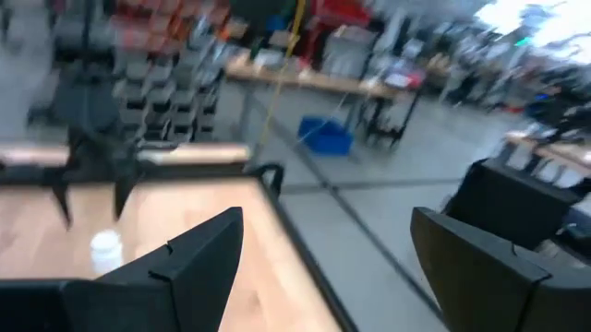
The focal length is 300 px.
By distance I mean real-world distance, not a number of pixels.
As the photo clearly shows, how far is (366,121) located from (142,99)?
2370 millimetres

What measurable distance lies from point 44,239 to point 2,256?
54mm

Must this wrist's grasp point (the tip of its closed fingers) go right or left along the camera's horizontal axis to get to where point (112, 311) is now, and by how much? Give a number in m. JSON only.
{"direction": "left", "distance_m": 0.038}

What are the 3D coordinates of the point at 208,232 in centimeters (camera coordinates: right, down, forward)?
(-2.4, 1.8, 8.2)

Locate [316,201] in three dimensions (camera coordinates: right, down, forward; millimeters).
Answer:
(148, 259, 2292)

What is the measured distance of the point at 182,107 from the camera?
2260mm

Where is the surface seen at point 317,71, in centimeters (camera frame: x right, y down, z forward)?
(17.6, -83.6, 259.8)

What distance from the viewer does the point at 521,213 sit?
1.752 meters

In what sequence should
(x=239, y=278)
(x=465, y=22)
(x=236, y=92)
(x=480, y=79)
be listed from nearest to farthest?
(x=239, y=278)
(x=236, y=92)
(x=465, y=22)
(x=480, y=79)

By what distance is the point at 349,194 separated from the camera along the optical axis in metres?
2.488

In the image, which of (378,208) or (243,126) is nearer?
(378,208)

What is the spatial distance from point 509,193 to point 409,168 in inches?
56.63

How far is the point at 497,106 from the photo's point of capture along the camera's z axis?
538.6cm

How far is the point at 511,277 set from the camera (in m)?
0.062

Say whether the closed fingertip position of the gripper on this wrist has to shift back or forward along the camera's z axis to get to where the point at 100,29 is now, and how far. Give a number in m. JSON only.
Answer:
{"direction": "forward", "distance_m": 0.274}

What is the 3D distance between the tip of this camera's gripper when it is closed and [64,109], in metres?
0.355

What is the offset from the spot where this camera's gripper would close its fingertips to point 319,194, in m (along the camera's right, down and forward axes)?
(0.174, 0.193, 2.284)

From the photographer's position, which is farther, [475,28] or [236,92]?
[475,28]

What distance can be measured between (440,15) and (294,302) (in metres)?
5.419

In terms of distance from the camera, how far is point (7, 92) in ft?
8.029

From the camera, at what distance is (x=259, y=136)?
305.1cm

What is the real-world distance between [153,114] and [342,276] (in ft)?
5.717

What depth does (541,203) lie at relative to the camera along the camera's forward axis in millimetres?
1681

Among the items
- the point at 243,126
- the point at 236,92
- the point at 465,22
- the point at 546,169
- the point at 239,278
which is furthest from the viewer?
the point at 465,22

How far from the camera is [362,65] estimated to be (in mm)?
2687

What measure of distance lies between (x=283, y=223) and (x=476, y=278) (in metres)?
0.631
